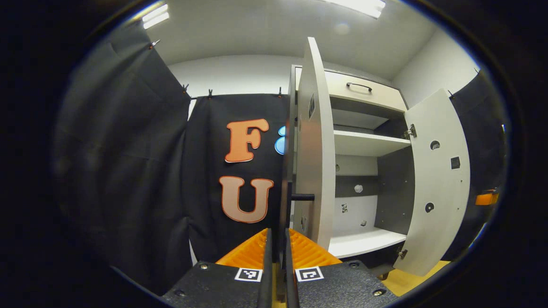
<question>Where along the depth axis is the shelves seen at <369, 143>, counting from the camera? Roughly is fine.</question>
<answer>474 millimetres</answer>
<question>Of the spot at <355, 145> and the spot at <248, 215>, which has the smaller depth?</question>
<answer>the spot at <355, 145></answer>
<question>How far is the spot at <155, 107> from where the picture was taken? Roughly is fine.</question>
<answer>658 millimetres</answer>
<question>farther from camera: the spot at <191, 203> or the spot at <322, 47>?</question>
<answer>the spot at <322, 47></answer>
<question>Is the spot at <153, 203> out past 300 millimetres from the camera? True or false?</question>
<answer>true</answer>
